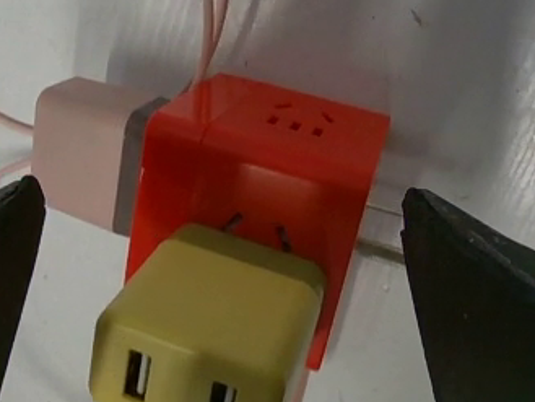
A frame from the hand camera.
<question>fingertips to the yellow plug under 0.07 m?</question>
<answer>yes</answer>
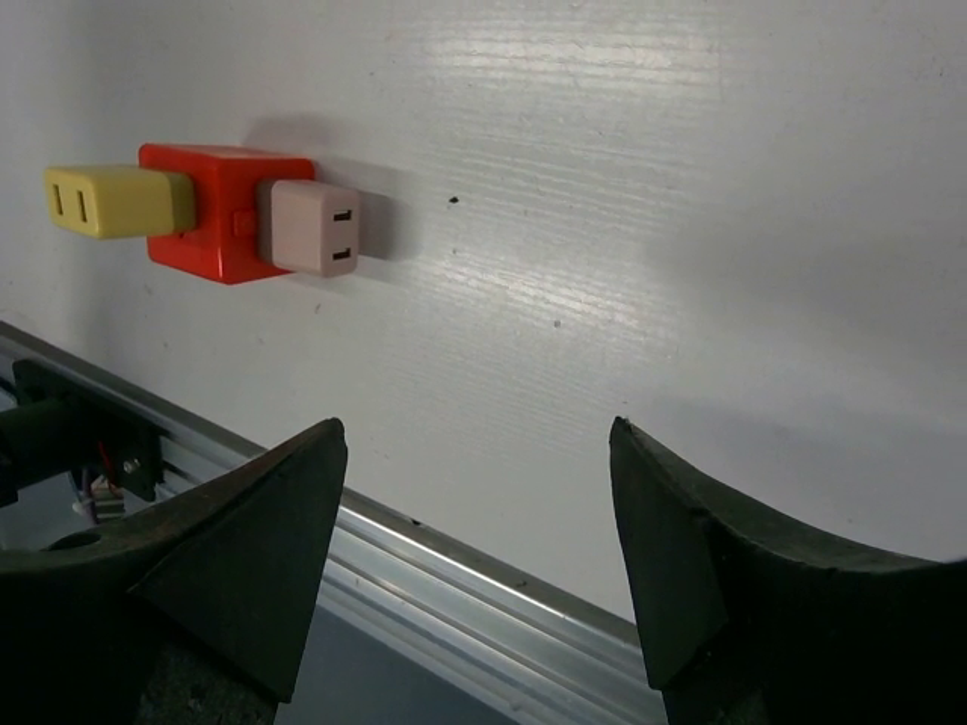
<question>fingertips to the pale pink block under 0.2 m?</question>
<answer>yes</answer>
